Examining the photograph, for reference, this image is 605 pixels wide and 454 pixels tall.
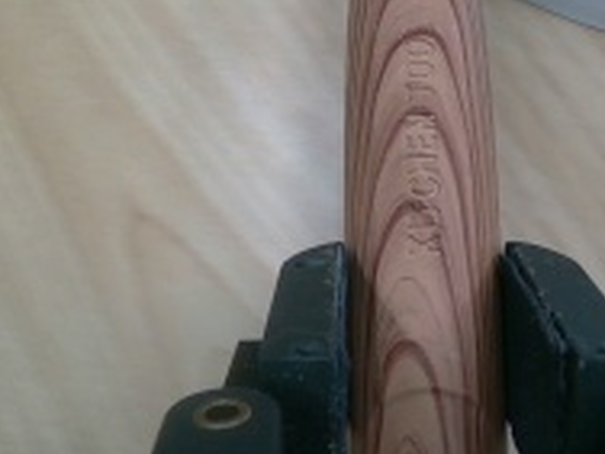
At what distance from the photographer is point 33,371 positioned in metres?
0.121

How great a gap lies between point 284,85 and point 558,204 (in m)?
0.059

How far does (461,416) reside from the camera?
0.080 metres

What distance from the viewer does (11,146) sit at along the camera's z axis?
14.2cm

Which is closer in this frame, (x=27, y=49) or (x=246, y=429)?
(x=246, y=429)

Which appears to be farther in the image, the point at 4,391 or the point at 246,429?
the point at 4,391

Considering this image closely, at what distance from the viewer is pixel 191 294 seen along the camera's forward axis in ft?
0.413

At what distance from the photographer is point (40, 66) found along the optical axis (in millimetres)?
150

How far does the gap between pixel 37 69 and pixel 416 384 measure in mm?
107

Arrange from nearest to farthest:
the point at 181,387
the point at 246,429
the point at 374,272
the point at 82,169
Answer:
the point at 246,429 < the point at 374,272 < the point at 181,387 < the point at 82,169

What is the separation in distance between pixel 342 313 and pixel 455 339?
0.014 m

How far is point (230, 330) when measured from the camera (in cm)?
12.2

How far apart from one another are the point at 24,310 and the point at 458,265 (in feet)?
0.258

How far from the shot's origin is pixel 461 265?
0.288 feet

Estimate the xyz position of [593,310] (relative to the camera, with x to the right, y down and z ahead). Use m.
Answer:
(0.033, 0.009, 0.075)

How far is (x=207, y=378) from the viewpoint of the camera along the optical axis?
11.9 centimetres

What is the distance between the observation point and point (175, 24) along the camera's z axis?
15.3 centimetres

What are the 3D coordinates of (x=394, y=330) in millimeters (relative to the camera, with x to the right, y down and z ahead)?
(11, 13, 85)

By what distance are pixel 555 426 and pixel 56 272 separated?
3.63 inches

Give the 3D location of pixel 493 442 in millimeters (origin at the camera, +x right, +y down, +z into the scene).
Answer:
(23, 26, 80)

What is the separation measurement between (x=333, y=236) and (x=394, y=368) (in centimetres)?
4.9

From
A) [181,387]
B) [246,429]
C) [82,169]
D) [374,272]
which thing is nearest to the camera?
[246,429]

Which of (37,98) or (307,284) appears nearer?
(307,284)
